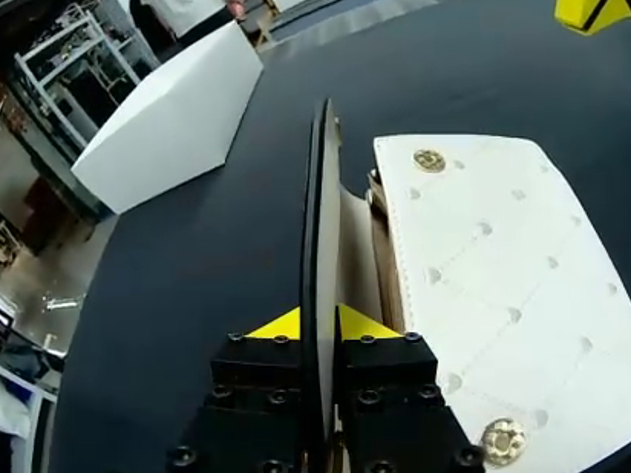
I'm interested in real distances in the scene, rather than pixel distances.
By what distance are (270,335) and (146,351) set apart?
0.306 meters

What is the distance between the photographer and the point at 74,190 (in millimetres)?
2742

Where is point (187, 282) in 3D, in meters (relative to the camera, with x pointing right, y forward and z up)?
(-0.149, 0.357, -0.057)

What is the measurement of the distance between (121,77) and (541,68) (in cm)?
429.4

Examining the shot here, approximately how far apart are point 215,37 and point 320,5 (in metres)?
0.615

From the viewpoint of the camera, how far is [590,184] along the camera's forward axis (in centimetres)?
19.2

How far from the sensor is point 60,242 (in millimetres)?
3287

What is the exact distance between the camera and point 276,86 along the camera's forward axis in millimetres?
595

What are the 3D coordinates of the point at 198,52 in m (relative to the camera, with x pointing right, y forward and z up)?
(-0.229, 0.519, 0.344)

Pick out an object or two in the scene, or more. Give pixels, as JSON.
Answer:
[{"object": "bag", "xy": [507, 290]}, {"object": "gold stud", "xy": [501, 441]}]

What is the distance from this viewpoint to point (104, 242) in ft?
8.467

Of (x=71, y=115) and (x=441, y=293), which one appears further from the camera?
(x=71, y=115)

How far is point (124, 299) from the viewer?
40.2cm

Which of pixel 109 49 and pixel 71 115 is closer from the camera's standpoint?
pixel 71 115

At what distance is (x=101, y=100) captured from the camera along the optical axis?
2756mm

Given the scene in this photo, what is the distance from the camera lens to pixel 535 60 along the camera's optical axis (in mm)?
298

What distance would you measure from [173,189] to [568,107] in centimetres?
58.9
